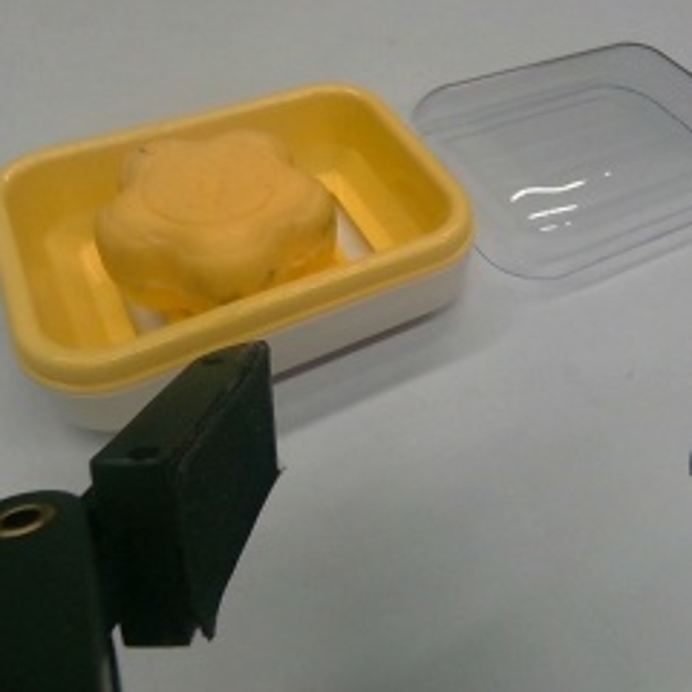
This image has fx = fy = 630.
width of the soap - 6 centimeters
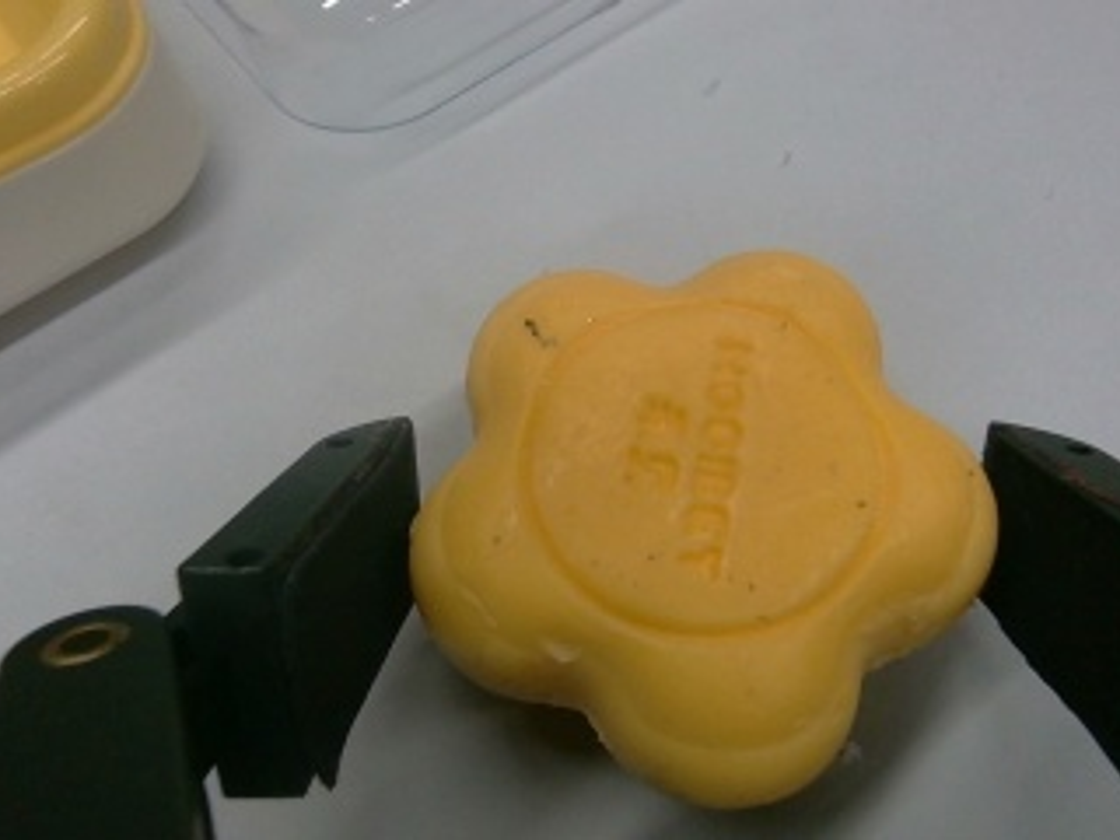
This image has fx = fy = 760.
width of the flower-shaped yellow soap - 6 centimeters
